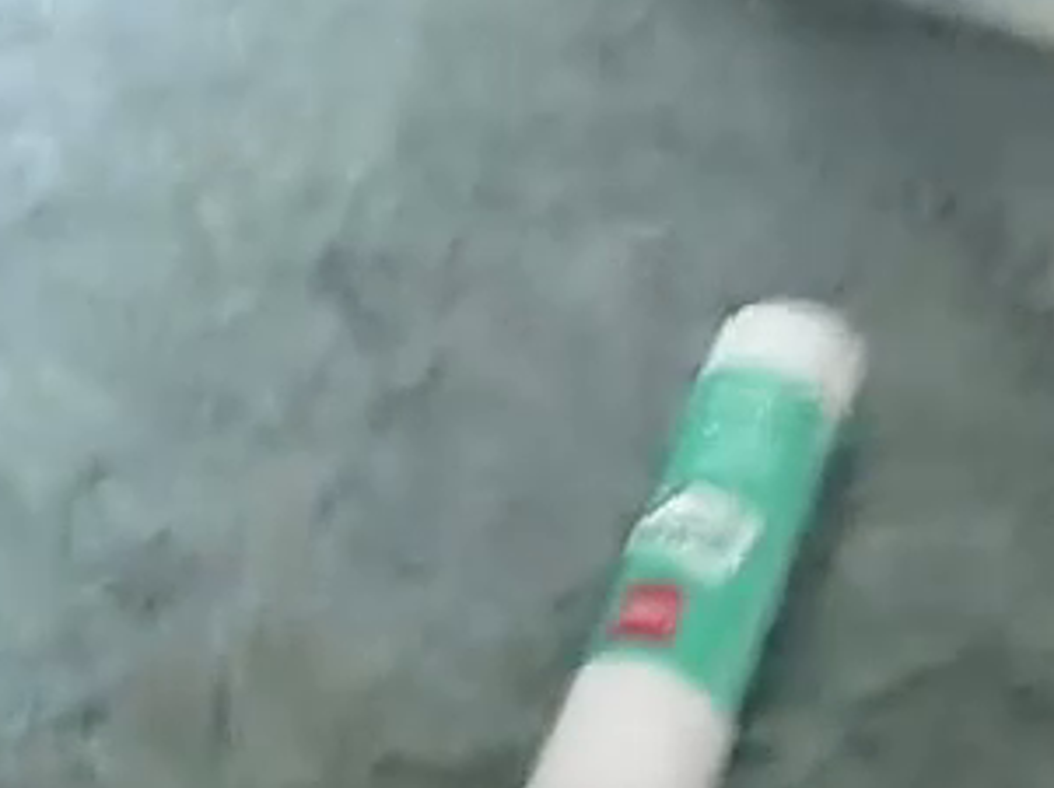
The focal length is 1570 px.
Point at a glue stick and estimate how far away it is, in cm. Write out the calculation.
Position in the image: (621, 786)
Edges: (621, 564), (770, 625)
Size in pixels = sqrt((770 - 621)^2 + (625 - 564)^2) = 161 px
Actual size ≈ 2.0 cm
Depth = focal length * actual size / size in pixels = 1570 * 2.0 / 161 = 19.5 cm
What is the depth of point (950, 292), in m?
0.232
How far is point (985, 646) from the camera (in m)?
0.205
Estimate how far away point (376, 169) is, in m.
0.230
